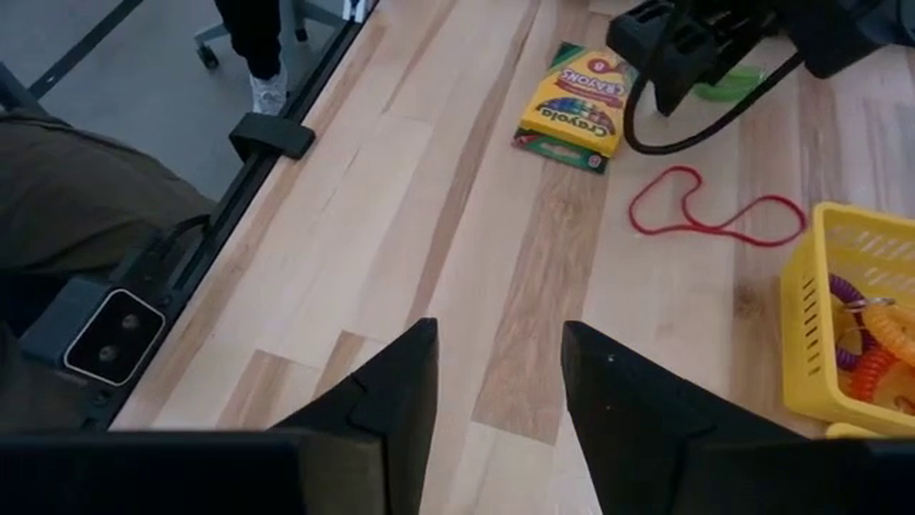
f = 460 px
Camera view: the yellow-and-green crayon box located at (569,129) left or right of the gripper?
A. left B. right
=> B
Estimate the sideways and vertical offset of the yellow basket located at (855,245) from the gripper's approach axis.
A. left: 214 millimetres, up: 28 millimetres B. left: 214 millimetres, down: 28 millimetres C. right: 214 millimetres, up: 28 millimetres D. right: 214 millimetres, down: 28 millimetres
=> D
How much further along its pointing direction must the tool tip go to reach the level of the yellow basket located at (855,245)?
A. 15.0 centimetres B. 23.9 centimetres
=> A
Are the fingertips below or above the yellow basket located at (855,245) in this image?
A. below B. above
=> A
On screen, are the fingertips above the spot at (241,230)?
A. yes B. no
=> B
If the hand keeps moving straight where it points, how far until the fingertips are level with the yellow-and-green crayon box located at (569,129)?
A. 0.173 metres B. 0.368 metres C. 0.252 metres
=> C
